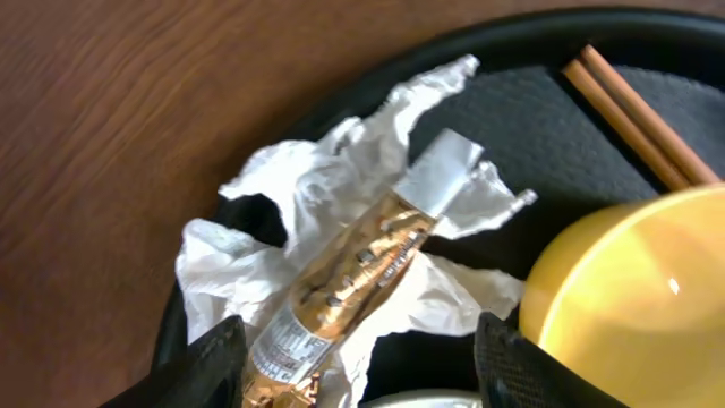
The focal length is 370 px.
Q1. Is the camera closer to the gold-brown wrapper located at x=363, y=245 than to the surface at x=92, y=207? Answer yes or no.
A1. Yes

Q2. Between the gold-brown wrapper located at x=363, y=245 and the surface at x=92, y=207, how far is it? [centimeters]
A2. 14.3cm

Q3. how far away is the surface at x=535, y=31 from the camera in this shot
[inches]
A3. 5.6in

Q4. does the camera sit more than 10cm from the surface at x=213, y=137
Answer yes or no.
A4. Yes

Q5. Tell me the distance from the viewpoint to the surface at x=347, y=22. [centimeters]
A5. 16.2cm

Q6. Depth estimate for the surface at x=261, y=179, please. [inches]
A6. 5.2in

